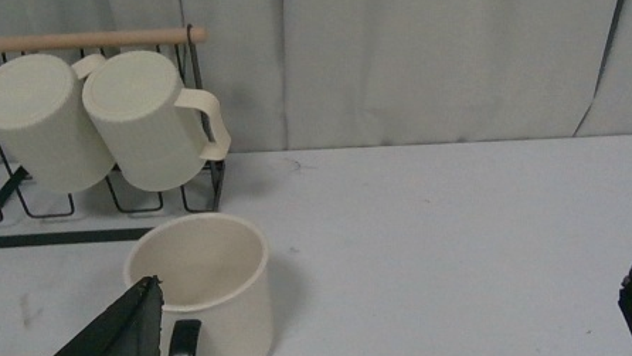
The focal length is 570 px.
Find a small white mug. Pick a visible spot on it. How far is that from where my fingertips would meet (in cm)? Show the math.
Where the fingertips would meet: at (368, 279), depth: about 10.0 cm
Small white mug: at (29, 99), depth: about 42.8 cm
Forward = object depth - fingertip depth = 42.8 - 10.0 = 32.8 cm
Right of the fingertips: about -23.3 cm
Down from the fingertips: about -6.3 cm
Total distance = sqrt(forward^2 + right^2 + down^2) = sqrt(32.8^2 + (-23.3)^2 + (-6.3)^2) = 40.7 cm
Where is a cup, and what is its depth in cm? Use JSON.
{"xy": [207, 258], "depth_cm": 42.8}
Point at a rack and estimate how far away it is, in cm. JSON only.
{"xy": [179, 40], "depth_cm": 49.5}
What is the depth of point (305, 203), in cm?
57.3
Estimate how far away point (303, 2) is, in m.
0.538
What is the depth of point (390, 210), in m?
0.559
